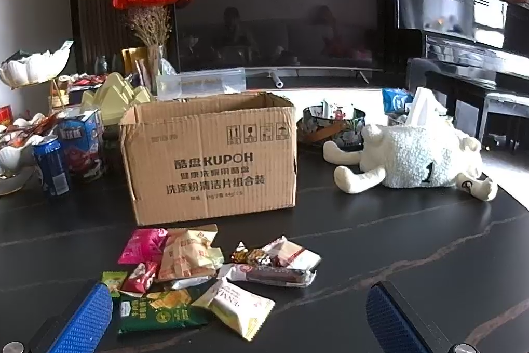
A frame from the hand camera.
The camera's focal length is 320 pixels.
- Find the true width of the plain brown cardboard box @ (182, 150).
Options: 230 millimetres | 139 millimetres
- 230 millimetres
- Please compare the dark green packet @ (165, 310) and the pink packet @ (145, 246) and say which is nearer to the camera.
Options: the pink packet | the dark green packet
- the dark green packet
